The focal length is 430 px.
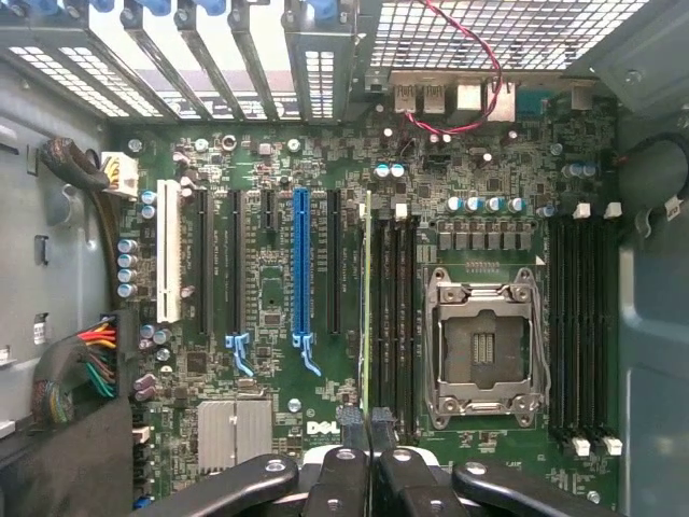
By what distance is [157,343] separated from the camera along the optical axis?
259 mm

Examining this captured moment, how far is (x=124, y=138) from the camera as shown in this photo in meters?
0.27

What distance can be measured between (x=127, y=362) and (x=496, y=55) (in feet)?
0.89

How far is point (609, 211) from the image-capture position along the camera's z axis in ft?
0.85

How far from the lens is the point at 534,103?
0.27 m

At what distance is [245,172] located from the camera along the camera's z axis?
269 mm

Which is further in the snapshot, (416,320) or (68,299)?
(416,320)

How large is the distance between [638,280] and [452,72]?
17.4cm

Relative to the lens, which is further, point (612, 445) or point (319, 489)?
point (612, 445)

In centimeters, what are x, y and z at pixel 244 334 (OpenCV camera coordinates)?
(-6.2, 4.4, 26.5)

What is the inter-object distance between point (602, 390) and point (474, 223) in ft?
0.45

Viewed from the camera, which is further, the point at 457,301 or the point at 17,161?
the point at 457,301

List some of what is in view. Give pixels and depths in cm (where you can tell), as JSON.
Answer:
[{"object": "motherboard", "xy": [355, 151], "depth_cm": 27.1}, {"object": "processor socket", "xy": [484, 345], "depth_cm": 27.1}, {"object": "ram", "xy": [367, 302]}]

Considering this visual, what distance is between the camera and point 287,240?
270 mm

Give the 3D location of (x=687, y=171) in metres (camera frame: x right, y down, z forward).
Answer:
(0.184, -0.049, 0.225)

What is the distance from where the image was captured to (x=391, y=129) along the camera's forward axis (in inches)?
10.68

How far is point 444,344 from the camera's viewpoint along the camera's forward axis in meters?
0.27

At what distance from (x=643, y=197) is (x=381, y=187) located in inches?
6.30
